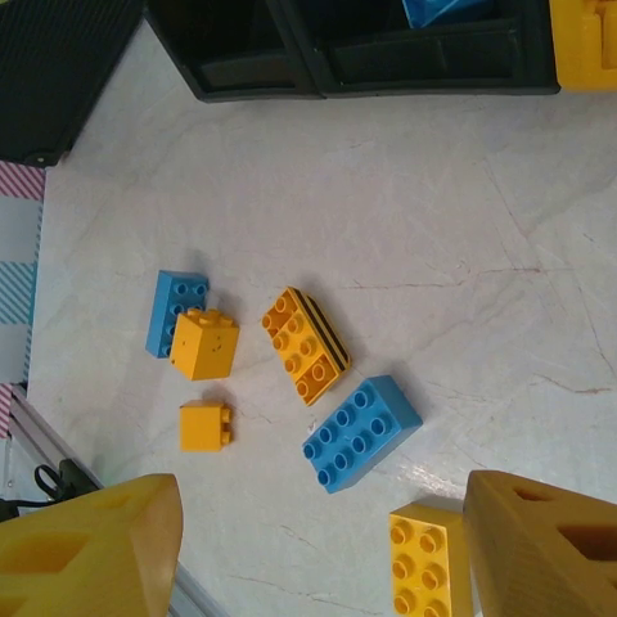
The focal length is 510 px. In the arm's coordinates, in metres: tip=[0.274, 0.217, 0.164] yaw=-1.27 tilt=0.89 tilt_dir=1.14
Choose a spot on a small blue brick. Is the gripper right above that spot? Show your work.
Small blue brick: at (178, 312)
Where the gripper would land: (573, 416)
Offset right in the picture ≈ -0.260 m
Offset up in the picture ≈ 0.059 m
Picture right, in the arm's axes = (cos(yaw), sin(yaw)) = (cos(-1.27), sin(-1.27)) = (0.296, -0.955)
Picture up, in the arm's axes = (-sin(yaw), cos(yaw)) = (0.955, 0.296)
Move = offset right * picture right + offset up * picture up = -0.260 * (0.296, -0.955) + 0.059 * (0.955, 0.296) = (-0.021, 0.266) m
Target = tip + move = (0.274, 0.217) + (-0.021, 0.266) = (0.253, 0.483) m
Length of the move = sqrt((-0.021)^2 + 0.266^2) = 0.267 m
Lined up (within 0.02 m)? 0.267 >= 0.02, so no
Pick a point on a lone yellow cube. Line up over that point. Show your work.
Lone yellow cube: at (205, 424)
Where the gripper would land: (573, 416)
Offset right in the picture ≈ -0.235 m
Offset up in the picture ≈ -0.021 m
Picture right, in the arm's axes = (cos(yaw), sin(yaw)) = (cos(-1.27), sin(-1.27)) = (0.296, -0.955)
Picture up, in the arm's axes = (-sin(yaw), cos(yaw)) = (0.955, 0.296)
Move = offset right * picture right + offset up * picture up = -0.235 * (0.296, -0.955) + (-0.021) * (0.955, 0.296) = (-0.090, 0.218) m
Target = tip + move = (0.274, 0.217) + (-0.090, 0.218) = (0.184, 0.435) m
Length of the move = sqrt((-0.090)^2 + 0.218^2) = 0.236 m
Already lined up (within 0.02 m)? 0.236 >= 0.02, so no
